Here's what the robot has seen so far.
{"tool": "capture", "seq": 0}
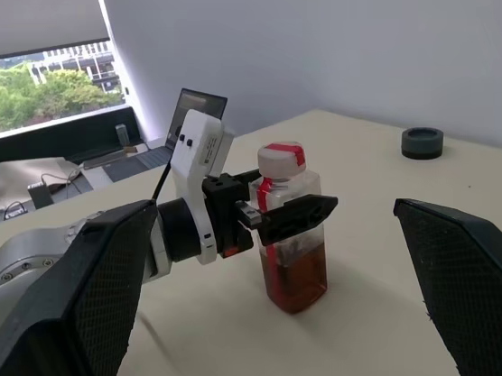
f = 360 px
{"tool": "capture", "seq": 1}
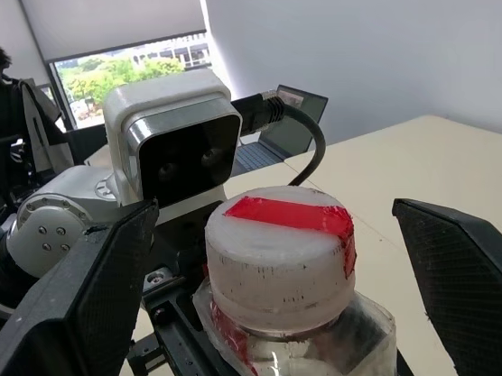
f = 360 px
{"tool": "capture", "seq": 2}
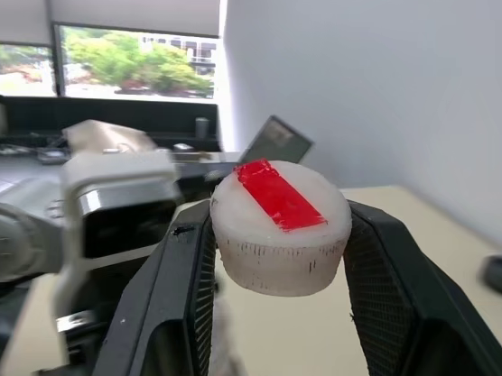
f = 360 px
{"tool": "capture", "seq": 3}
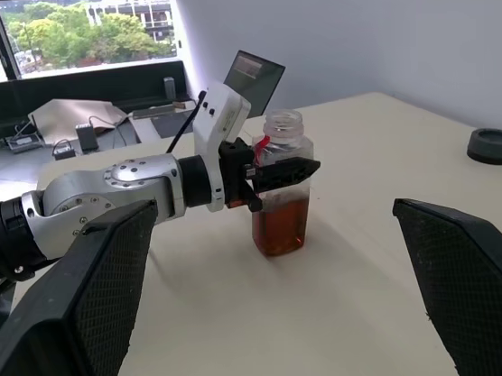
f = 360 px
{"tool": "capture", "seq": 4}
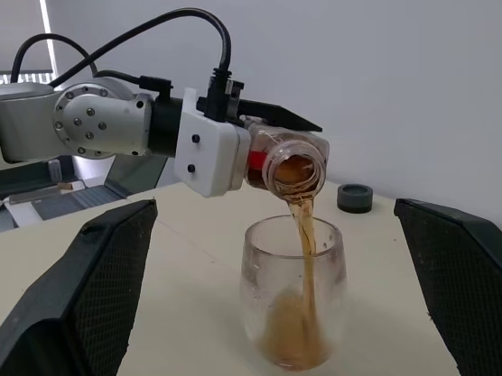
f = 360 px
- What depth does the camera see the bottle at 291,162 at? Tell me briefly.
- It's 8.6 inches away.
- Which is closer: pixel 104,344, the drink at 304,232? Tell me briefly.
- Pretty sure it's pixel 104,344.
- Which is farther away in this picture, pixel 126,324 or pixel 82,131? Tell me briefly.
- It would be pixel 82,131.
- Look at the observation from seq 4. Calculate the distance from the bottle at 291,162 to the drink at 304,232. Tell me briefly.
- Just about 1.7 inches.
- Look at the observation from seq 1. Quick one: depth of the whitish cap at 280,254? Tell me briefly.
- 3.1 inches from the camera.
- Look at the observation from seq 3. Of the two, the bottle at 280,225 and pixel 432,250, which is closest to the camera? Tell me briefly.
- Should be pixel 432,250.
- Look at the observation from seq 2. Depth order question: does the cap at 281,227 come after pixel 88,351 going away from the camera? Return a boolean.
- False
